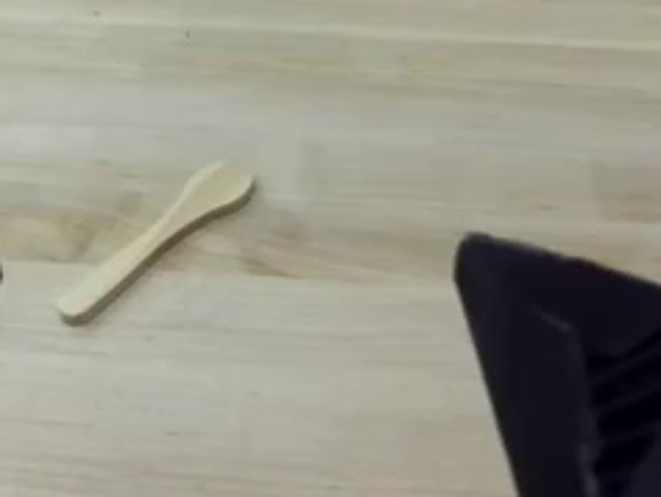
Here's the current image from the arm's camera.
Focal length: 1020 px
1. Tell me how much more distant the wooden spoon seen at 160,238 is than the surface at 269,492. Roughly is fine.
About 7 centimeters.
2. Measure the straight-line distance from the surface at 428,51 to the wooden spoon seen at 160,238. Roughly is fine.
About 20 centimeters.
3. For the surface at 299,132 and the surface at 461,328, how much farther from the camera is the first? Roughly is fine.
About 8 centimeters.
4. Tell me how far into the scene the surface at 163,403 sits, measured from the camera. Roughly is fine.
About 35 centimeters.
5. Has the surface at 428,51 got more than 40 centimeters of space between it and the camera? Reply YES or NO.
YES.
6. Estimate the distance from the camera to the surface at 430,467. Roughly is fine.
About 35 centimeters.
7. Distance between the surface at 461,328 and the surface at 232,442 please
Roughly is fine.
About 10 centimeters.
